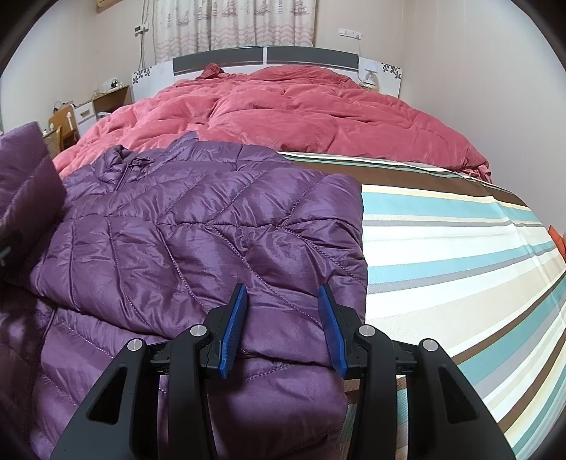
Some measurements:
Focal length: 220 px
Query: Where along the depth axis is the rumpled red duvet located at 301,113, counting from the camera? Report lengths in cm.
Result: 52.3 centimeters
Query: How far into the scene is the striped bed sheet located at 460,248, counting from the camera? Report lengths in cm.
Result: 18.8 centimeters
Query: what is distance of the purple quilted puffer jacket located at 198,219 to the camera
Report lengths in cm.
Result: 16.1 centimeters
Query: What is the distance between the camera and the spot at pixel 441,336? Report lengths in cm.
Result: 12.2 centimeters
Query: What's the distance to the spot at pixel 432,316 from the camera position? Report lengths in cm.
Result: 13.5 centimeters
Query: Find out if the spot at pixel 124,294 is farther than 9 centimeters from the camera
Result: Yes
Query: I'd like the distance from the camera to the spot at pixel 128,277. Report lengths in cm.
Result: 12.1 centimeters
